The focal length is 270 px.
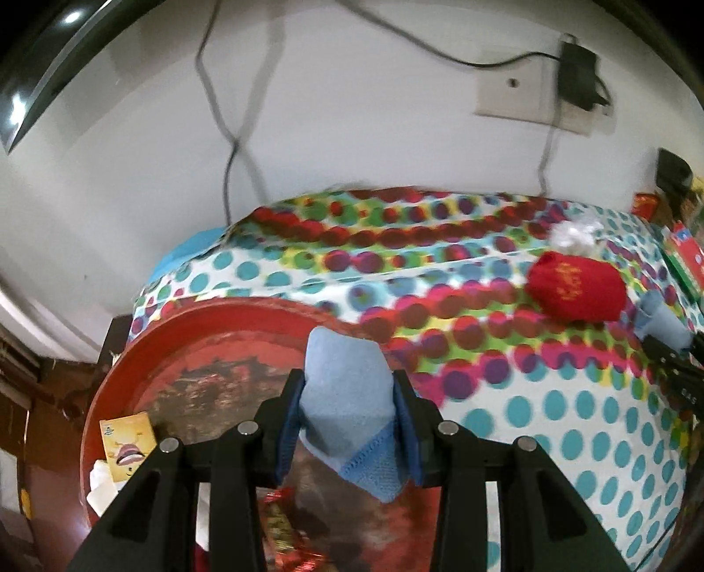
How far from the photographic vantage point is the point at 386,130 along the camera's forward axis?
0.23 m

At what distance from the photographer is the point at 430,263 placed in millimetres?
247

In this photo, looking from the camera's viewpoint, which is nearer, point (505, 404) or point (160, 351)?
point (505, 404)

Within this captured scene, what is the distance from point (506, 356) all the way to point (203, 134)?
1.186 feet

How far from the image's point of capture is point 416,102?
0.669 feet

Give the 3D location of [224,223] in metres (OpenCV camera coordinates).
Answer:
(-0.163, -0.106, 0.322)

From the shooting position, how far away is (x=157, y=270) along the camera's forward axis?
28.1 cm

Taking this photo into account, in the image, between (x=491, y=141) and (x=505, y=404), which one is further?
(x=491, y=141)

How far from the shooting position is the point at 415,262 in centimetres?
25.0

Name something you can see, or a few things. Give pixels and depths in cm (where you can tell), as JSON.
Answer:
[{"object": "round red tray", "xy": [185, 335], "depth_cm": 22.3}, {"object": "yellow card", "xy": [128, 445]}, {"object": "folded light-blue cloth", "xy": [346, 396], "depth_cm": 9.6}]

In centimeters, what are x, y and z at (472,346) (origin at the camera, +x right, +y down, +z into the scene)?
(9.8, 3.3, 19.4)

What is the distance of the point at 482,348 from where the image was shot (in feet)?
0.63

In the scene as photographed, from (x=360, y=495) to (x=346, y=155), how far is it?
0.30m

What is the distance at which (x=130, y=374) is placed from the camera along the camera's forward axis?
19.9 centimetres

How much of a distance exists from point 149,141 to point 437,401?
15.54 inches

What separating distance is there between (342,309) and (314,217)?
12.0 cm

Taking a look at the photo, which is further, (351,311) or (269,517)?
(351,311)

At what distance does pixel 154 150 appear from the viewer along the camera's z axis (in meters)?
0.22
